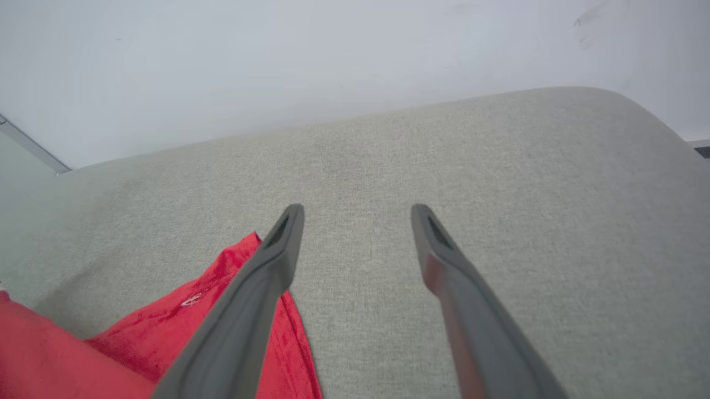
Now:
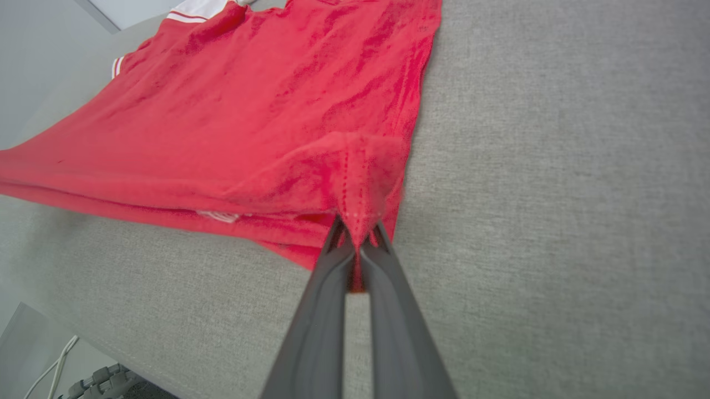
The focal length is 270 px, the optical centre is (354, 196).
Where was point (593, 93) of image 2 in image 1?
hidden
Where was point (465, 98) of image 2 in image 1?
[370, 307]
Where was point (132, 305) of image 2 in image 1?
out of view
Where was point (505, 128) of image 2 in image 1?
[404, 340]
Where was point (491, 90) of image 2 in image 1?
[391, 297]
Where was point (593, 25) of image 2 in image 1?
[467, 224]
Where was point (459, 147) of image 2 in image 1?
[367, 363]
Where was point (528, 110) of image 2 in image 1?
[421, 320]
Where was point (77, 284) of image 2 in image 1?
out of view
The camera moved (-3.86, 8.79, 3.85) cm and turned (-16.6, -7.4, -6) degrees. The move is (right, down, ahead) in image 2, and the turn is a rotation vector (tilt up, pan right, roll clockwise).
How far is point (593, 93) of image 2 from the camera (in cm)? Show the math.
Match in image 1: hidden, so can't triangulate
Depth by eye ≈ 15.4 cm
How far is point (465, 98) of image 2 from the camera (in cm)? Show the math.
Match in image 1: (370, 307)
Lens distortion: small
Without the rotation = (370, 307) rotated by (16.6, 7.4, 6) degrees = (396, 227)
Shift in y = 227 - 98 = 129 px
Pixels from centre = 227 - 196 = 31 px
Depth = (focal length · move down - pixels from centre · move ahead) / shift = (270 · 8.79 - 31 · 3.85) / 129 = (2373.3 - 119.35) / 129 = 2253.95 / 129 = 17.5 cm
